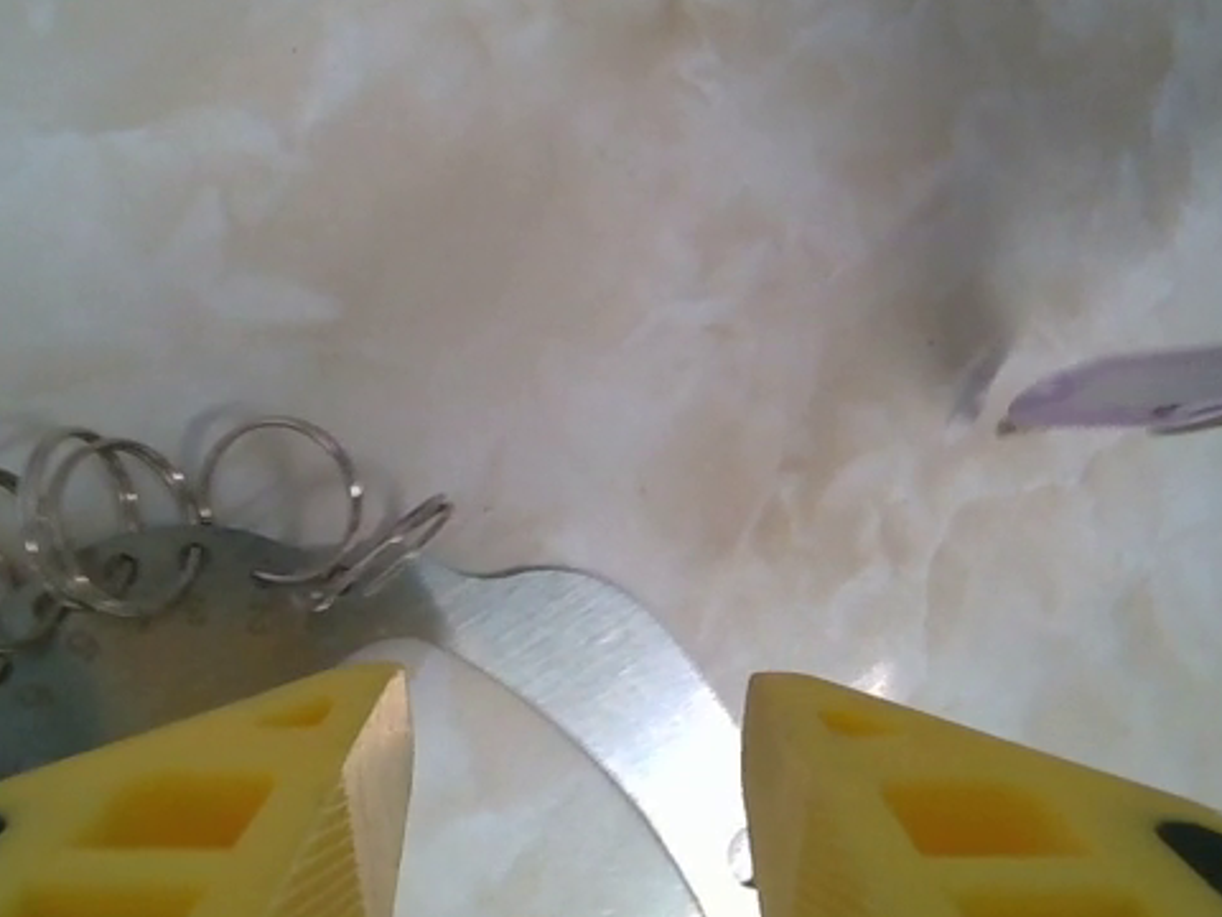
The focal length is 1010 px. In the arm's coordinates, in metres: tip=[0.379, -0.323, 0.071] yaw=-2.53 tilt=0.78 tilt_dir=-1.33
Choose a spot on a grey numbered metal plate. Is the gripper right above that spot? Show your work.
Grey numbered metal plate: pixel (556, 635)
Spot straight below the gripper: (450, 684)
Offset right in the image ~ 0.015 m
Offset up in the image ~ 0.006 m
Image right, in the arm's axes = (cos(yaw), sin(yaw)) = (cos(-2.53), sin(-2.53)) = (-0.819, -0.574)
Image up, in the arm's axes = (-sin(yaw), cos(yaw)) = (0.574, -0.819)
Move = offset right * image right + offset up * image up = 0.015 * (-0.819, -0.574) + 0.006 * (0.574, -0.819) = (-0.009, -0.014) m
Goal = tip + move = (0.379, -0.323) + (-0.009, -0.014) = (0.370, -0.337) m
Length of the move = sqrt((-0.009)**2 + (-0.014)**2) = 0.017 m
Lined up (within 0.02 m)? 0.017 < 0.02, so yes
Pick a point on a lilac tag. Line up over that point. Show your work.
Lilac tag: pixel (1207, 380)
Spot straight below the gripper: (450, 684)
Offset right in the image ~ 0.100 m
Offset up in the image ~ 0.042 m
Image right, in the arm's axes = (cos(yaw), sin(yaw)) = (cos(-2.53), sin(-2.53)) = (-0.819, -0.574)
Image up, in the arm's axes = (-sin(yaw), cos(yaw)) = (0.574, -0.819)
Move = offset right * image right + offset up * image up = 0.100 * (-0.819, -0.574) + 0.042 * (0.574, -0.819) = (-0.058, -0.092) m
Goal = tip + move = (0.379, -0.323) + (-0.058, -0.092) = (0.321, -0.415) m
Length of the move = sqrt((-0.058)**2 + (-0.092)**2) = 0.109 m
Lined up already (within 0.02 m)? 0.109 >= 0.02, so no
